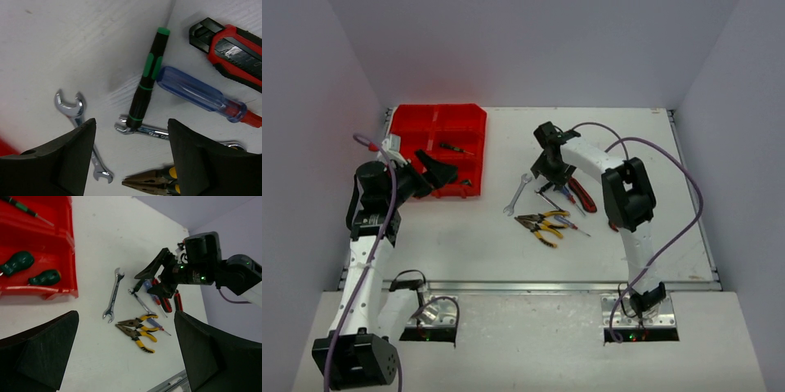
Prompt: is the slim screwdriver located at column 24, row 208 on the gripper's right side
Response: No.

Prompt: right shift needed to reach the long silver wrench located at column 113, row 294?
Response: No.

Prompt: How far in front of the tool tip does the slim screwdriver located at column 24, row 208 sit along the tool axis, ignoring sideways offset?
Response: 27.9 cm.

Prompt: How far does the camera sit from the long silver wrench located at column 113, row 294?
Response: 45.6 cm.

